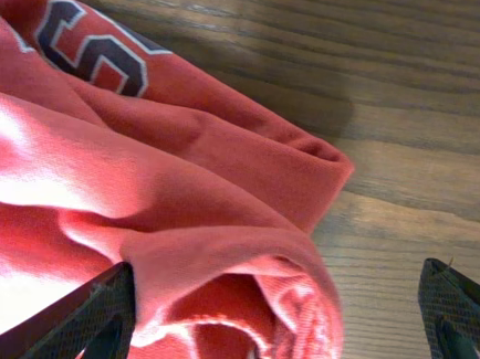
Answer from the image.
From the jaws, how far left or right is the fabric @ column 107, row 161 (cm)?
Left by 5.2 cm

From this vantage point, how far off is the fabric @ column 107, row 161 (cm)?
11.2 cm

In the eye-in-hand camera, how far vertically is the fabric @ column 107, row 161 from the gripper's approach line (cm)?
Up by 2.4 cm

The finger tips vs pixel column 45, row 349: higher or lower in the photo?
Higher

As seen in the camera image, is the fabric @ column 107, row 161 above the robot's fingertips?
Yes

